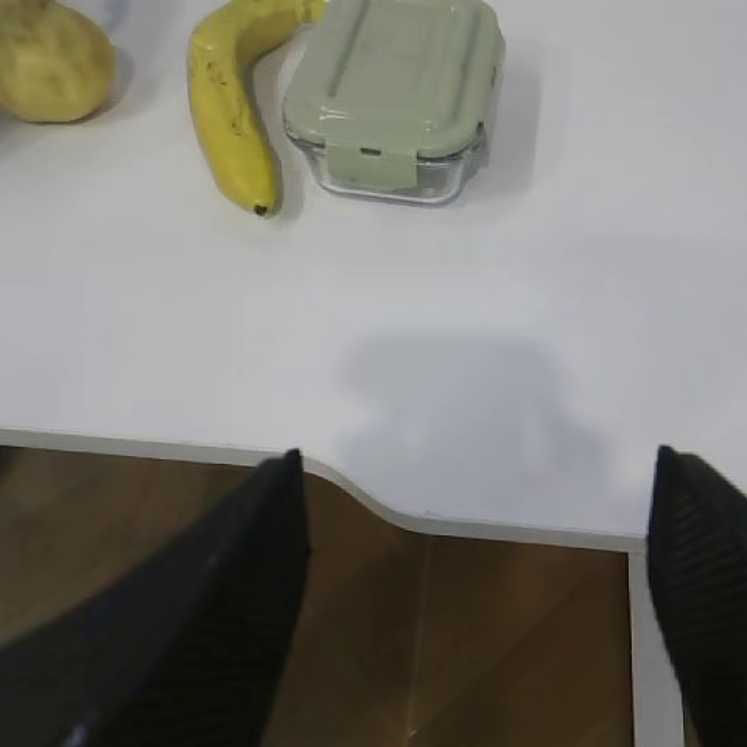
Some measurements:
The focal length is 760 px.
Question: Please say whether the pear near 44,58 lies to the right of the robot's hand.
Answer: Nope.

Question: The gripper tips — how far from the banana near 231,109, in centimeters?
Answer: ~37.0 cm.

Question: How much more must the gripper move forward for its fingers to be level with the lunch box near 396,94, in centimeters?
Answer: ~32.3 cm.

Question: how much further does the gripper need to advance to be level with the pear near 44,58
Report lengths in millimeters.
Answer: ~358 mm.

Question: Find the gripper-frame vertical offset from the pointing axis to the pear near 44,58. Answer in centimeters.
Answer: 4.2 cm up.

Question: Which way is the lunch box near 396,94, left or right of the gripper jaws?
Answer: Left.

